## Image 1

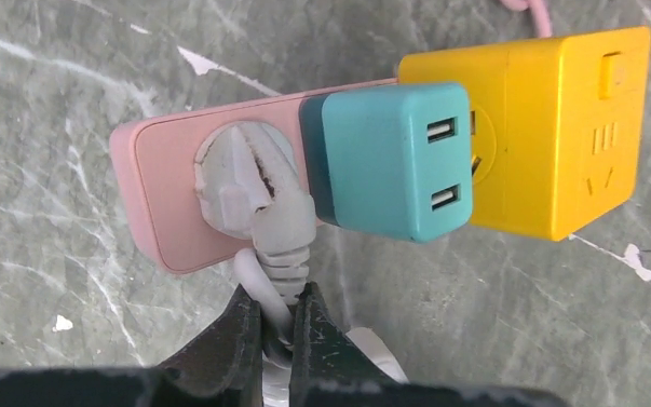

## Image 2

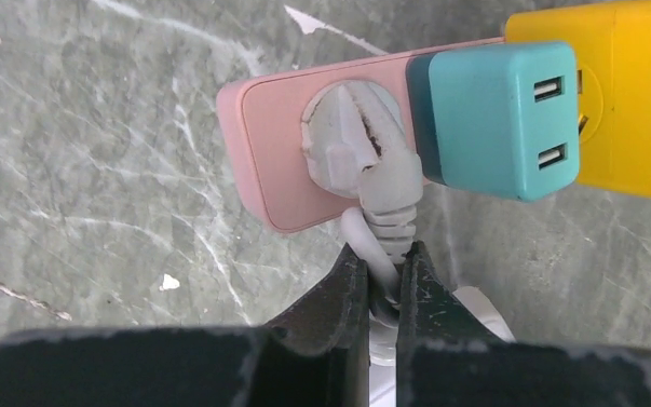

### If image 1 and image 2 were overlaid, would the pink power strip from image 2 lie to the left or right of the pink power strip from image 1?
Right.

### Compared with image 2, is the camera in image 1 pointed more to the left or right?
Right.

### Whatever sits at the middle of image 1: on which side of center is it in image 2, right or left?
Right.

